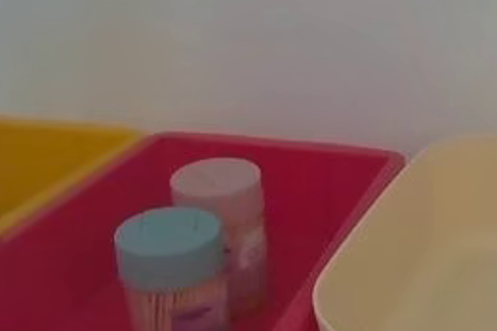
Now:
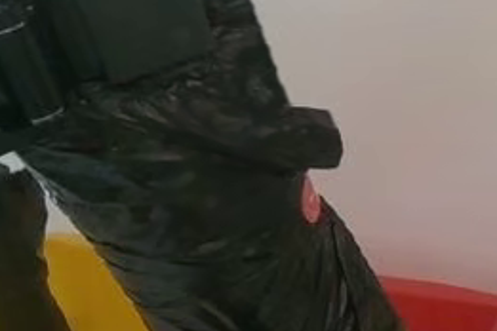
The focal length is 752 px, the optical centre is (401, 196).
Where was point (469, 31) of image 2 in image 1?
out of view
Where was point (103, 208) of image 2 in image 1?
moved
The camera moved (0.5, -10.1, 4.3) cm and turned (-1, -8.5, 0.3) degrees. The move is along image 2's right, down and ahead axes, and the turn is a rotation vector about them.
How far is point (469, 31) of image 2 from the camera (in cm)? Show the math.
In image 1: out of view, so can't triangulate
Depth by eye ≈ 45.3 cm
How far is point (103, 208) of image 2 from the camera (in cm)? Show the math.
In image 1: it moved, so can't triangulate
Depth by eye ≈ 14.0 cm
